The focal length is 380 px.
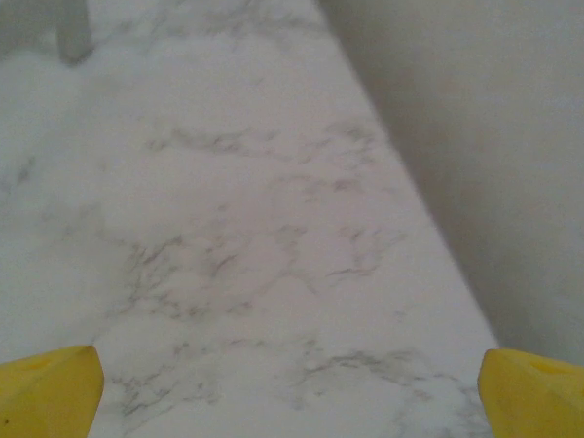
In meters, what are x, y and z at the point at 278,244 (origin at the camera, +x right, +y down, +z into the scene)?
(-0.009, 0.017, 0.251)

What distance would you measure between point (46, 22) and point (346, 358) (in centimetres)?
25.9

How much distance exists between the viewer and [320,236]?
0.874 ft

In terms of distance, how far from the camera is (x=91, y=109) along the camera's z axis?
0.792 ft

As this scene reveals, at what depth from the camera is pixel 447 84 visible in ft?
1.120

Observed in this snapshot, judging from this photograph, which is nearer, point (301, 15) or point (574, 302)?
point (574, 302)

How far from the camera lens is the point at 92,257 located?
0.206m

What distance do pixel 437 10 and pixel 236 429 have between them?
0.360 meters

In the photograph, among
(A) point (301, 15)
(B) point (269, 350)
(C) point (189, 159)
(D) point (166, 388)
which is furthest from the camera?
(A) point (301, 15)

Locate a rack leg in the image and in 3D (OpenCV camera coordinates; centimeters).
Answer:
(72, 22), at (-12.8, -11.5, 22.1)

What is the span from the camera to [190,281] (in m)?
0.220

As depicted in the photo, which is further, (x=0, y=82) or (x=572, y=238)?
(x=572, y=238)

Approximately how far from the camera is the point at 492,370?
8.8cm

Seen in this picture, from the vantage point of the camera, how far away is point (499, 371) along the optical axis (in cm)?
8.6

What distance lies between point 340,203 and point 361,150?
60 mm

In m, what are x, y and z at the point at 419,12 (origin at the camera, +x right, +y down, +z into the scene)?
(0.117, -0.190, 0.350)

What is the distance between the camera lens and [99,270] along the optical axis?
8.06 inches
